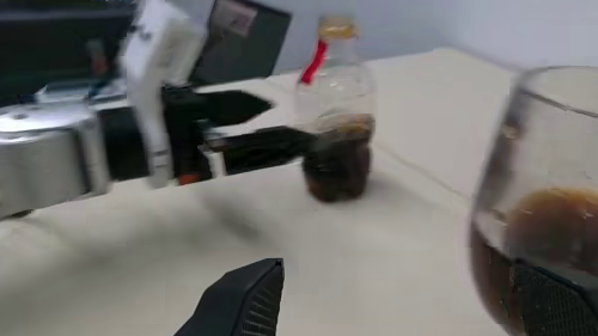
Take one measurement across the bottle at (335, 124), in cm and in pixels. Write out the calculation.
True size: about 14.9 cm
Edges: (335, 16), (335, 200)
Size in the image = 200 - 16 = 184 px
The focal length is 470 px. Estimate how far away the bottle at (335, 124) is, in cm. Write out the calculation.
Depth = focal length * true size / size in the image = 470 * 14.9 / 184 = 38.1 cm
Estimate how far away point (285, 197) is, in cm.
40.3
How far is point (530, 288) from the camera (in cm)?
9.7
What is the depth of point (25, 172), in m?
0.259
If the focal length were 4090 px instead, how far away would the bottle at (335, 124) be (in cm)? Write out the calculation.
Depth = focal length * true size / size in the image = 4090 * 14.9 / 184 = 331.2 cm
